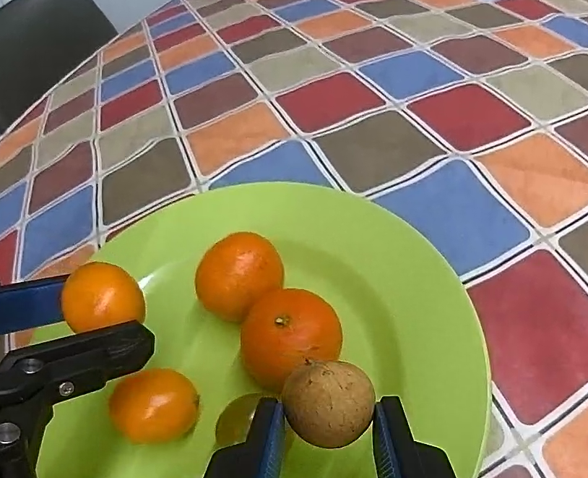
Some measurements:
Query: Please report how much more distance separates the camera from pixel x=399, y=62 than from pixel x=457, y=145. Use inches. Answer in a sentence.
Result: How much farther pixel x=399, y=62 is than pixel x=457, y=145 from the camera: 3.5 inches.
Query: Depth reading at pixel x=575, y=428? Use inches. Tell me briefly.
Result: Judging by eye, pixel x=575, y=428 is 5.5 inches from the camera.
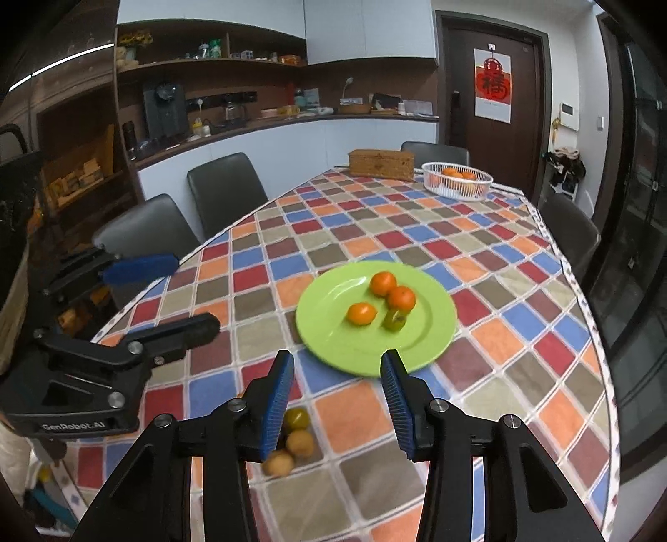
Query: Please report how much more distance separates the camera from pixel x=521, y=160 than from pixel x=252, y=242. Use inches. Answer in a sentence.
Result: How much farther pixel x=521, y=160 is than pixel x=252, y=242 from the camera: 42.3 inches.
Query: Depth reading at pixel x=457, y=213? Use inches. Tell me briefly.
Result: Judging by eye, pixel x=457, y=213 is 25.4 inches from the camera.
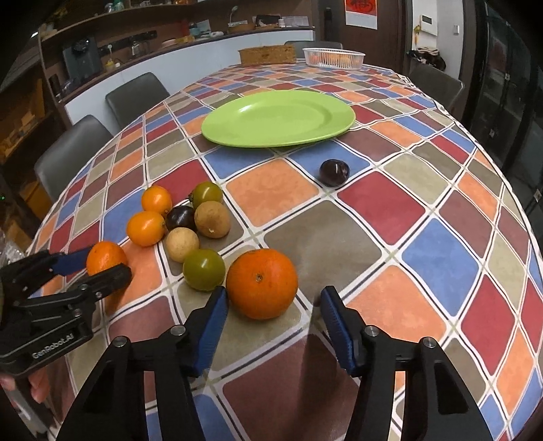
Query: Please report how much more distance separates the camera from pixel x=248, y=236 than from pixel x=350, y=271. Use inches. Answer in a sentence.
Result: How much farther pixel x=248, y=236 is than pixel x=350, y=271 from the camera: 1.0 inches.
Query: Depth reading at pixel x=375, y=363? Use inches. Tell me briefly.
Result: Judging by eye, pixel x=375, y=363 is 2.2 inches from the camera.
